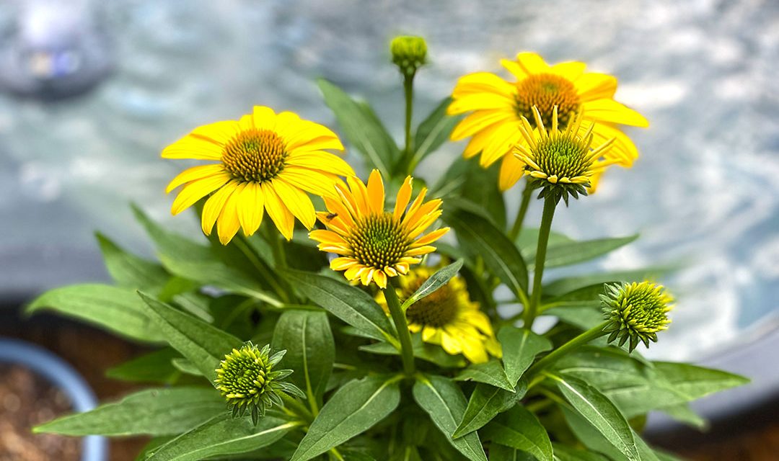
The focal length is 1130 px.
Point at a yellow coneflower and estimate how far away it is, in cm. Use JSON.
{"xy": [542, 95], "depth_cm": 50.0}
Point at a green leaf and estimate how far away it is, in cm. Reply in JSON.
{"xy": [143, 413], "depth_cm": 51.6}
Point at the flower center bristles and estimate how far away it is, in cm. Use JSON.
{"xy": [254, 155], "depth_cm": 46.3}
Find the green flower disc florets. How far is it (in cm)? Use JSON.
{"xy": [253, 381], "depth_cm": 41.8}
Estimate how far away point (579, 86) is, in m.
0.513
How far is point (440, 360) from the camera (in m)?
0.505
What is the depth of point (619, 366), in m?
0.535
